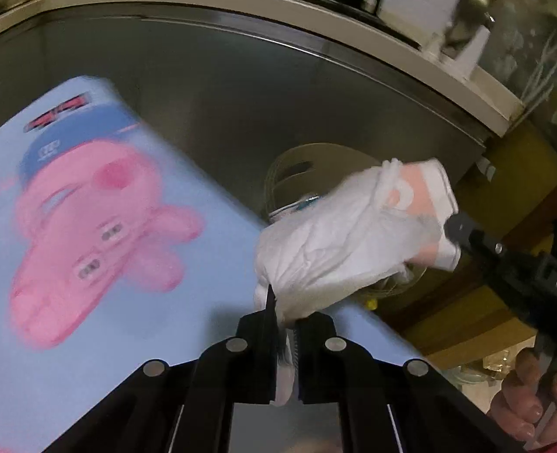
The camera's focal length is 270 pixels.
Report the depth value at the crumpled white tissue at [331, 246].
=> About 4 inches
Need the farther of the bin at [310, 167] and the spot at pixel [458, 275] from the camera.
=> The spot at pixel [458, 275]
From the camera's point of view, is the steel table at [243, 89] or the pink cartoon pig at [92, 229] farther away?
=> The steel table
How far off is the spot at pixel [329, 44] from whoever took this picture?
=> About 14 inches
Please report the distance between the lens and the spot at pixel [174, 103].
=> About 20 inches
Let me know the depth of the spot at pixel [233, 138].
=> About 21 inches
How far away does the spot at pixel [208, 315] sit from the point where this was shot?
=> About 6 inches
